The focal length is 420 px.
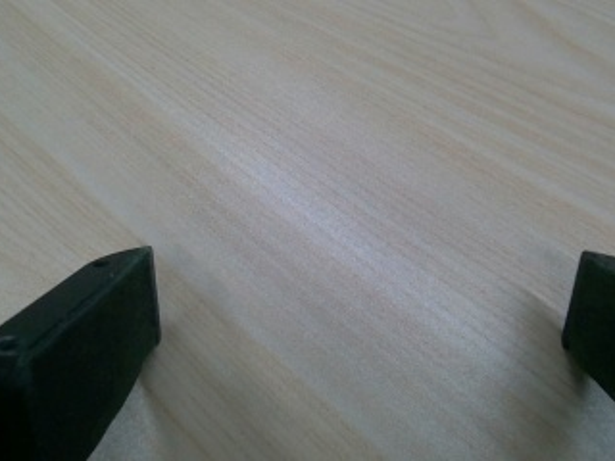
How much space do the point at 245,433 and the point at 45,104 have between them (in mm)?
117

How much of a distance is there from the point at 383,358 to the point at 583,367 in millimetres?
47

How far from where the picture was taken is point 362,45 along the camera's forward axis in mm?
142

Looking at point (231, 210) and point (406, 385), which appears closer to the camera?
point (406, 385)

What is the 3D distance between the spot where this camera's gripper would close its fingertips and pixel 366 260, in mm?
5

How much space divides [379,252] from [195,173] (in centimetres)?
5.7

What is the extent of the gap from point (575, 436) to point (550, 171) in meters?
0.070

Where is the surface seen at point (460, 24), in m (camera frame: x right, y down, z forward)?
(0.054, -0.073, 0.146)

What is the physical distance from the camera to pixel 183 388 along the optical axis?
0.096 m

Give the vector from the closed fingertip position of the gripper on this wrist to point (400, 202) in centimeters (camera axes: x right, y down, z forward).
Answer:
(1.4, -1.4, 0.3)

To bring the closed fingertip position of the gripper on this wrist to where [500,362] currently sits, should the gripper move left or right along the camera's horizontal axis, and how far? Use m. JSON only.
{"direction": "right", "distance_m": 0.034}

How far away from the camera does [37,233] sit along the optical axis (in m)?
0.113

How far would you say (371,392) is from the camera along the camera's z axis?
94mm

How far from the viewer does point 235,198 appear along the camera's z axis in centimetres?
11.7

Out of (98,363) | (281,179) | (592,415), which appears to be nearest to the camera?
(98,363)

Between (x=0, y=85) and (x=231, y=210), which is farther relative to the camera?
(x=0, y=85)

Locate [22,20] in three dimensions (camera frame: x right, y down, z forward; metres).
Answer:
(-0.102, -0.075, 0.151)

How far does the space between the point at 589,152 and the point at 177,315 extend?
125 millimetres

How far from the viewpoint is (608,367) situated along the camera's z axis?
7.2 cm

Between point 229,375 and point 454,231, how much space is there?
6.8 cm

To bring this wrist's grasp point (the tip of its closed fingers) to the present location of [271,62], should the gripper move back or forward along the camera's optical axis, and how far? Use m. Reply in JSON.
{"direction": "forward", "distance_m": 0.027}

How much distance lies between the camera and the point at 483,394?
9.3cm

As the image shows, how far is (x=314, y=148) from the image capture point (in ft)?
0.406

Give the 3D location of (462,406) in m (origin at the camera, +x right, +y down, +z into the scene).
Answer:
(0.035, 0.039, 0.092)

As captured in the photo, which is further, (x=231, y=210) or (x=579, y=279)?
(x=231, y=210)

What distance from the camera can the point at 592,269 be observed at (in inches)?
2.93

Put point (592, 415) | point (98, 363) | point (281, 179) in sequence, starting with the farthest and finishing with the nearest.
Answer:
1. point (281, 179)
2. point (592, 415)
3. point (98, 363)
